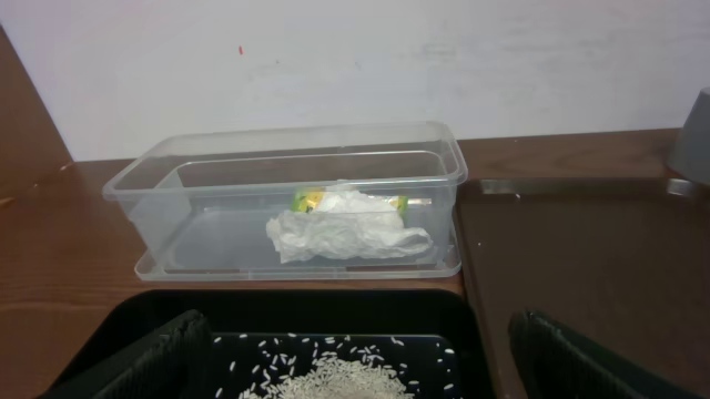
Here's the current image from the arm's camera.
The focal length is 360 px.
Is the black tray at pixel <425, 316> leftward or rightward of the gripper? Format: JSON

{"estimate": "right"}

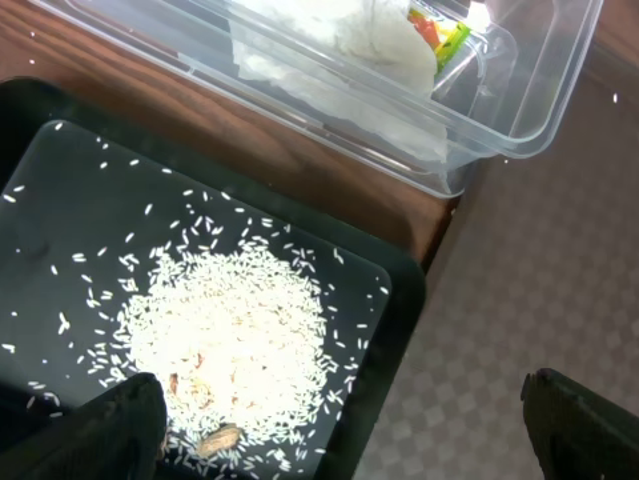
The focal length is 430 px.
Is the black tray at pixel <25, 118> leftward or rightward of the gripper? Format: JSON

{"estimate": "left"}

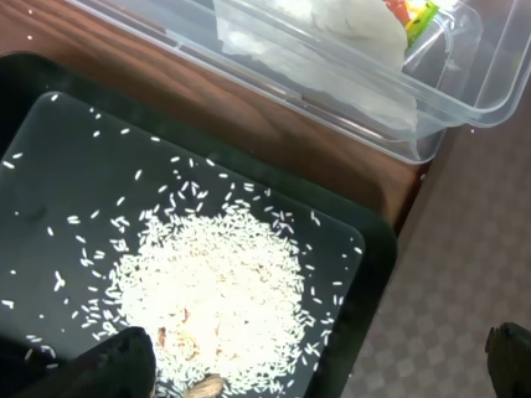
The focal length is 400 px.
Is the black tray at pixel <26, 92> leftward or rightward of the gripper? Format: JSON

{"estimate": "left"}

